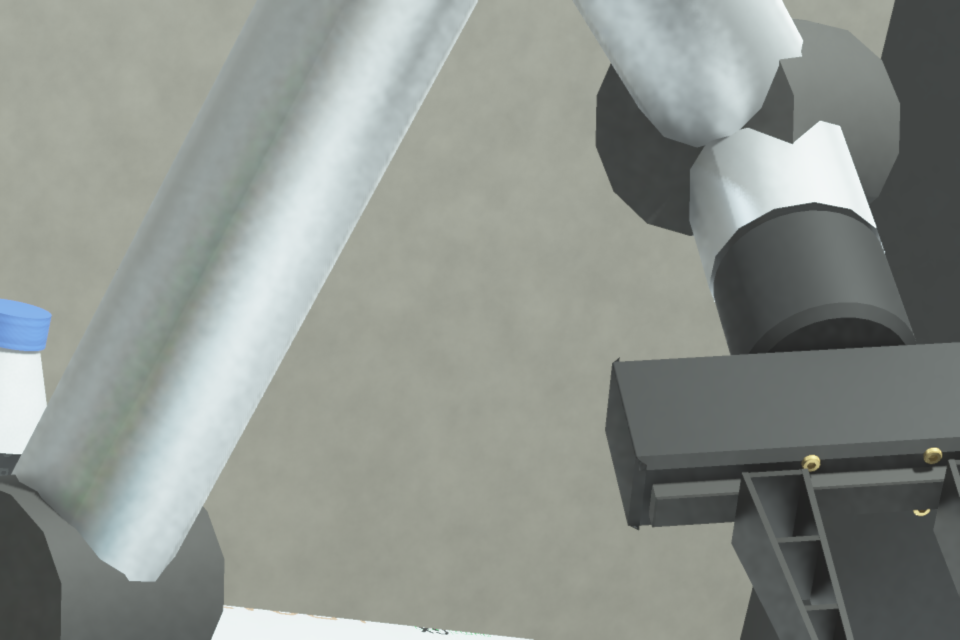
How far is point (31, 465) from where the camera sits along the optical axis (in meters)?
0.871

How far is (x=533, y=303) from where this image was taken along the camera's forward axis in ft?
12.407

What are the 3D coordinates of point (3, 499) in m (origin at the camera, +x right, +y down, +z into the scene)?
(-0.134, 0.051, 0.859)

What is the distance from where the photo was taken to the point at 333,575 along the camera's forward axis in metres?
3.773

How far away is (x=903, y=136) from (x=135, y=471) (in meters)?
0.580

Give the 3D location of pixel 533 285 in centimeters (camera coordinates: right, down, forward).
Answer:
(6.6, -4.3, 377.6)

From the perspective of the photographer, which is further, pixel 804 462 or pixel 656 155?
pixel 656 155

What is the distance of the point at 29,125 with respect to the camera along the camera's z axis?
137.92 inches

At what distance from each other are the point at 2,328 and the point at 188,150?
34.8cm

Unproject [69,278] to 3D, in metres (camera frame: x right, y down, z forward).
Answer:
(-0.479, -0.048, 3.563)

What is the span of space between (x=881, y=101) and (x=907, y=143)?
1.292 feet

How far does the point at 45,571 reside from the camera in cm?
85.2

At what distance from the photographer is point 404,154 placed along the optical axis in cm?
367.4

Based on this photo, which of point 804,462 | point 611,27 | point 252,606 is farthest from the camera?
point 252,606

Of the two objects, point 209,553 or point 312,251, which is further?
point 209,553

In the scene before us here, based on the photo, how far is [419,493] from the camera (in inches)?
149.13

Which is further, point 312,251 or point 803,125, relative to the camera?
point 803,125

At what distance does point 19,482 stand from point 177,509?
0.152ft

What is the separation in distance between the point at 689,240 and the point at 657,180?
9.570ft

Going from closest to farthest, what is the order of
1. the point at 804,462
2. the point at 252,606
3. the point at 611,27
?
1. the point at 804,462
2. the point at 611,27
3. the point at 252,606

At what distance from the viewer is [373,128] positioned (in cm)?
82.4

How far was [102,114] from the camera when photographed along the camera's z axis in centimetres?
353.0

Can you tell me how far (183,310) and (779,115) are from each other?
0.192m
